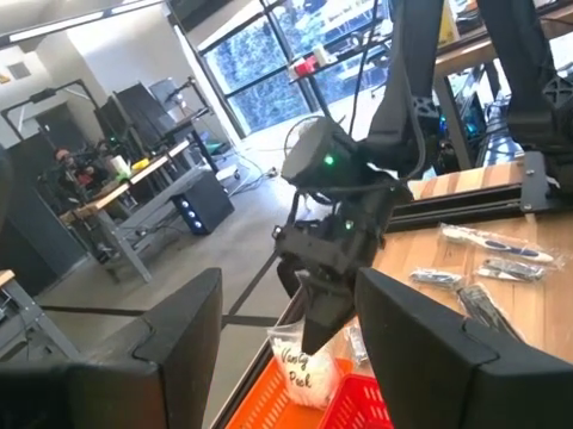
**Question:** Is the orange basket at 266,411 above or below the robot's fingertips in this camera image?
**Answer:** Below

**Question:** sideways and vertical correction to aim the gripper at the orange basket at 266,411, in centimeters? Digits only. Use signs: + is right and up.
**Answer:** [-0.3, -32.5]

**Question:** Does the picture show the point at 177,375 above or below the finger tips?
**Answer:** Below

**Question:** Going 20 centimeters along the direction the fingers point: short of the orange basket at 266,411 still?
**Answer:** Yes

